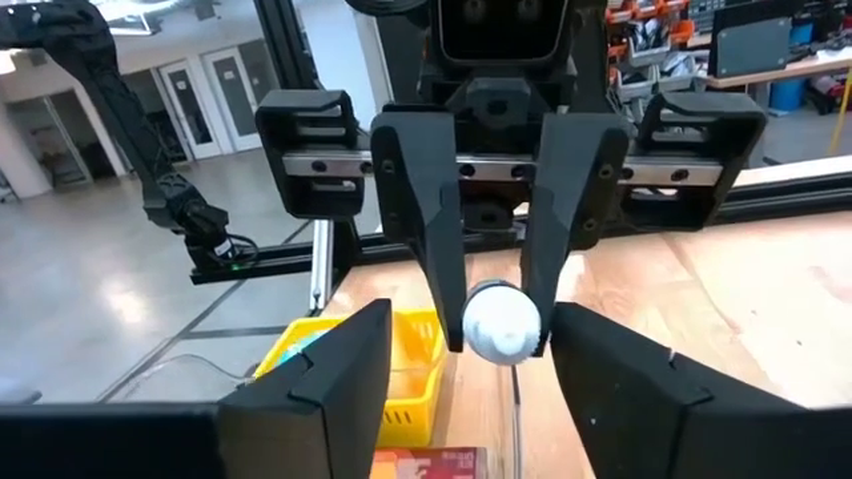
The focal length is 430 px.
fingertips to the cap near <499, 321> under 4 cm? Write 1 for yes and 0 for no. 1
